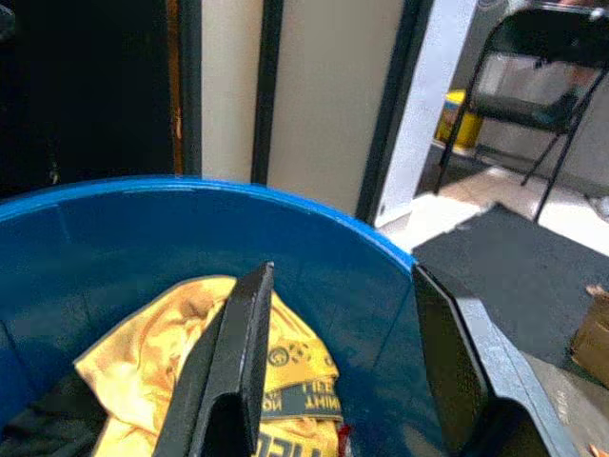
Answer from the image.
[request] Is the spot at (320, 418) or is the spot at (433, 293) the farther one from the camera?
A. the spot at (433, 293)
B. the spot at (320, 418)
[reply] B
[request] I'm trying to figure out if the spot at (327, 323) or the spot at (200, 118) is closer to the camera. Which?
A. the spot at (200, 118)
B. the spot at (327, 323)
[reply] B
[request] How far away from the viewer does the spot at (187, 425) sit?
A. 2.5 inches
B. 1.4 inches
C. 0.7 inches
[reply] A
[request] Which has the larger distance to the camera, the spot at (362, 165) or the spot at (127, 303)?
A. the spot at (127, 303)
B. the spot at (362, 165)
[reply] B
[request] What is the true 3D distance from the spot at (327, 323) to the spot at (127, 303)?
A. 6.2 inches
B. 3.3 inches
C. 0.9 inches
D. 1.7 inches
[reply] A
